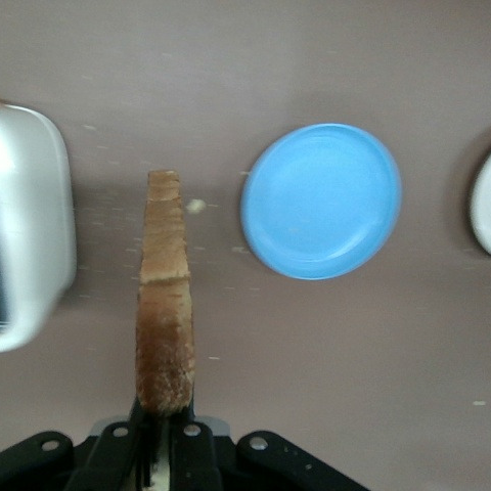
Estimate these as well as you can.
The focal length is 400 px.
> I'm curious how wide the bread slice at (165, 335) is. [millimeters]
Approximately 16 mm.
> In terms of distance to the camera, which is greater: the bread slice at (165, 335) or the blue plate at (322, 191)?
The blue plate.
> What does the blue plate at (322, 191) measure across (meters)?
Approximately 0.202 m.
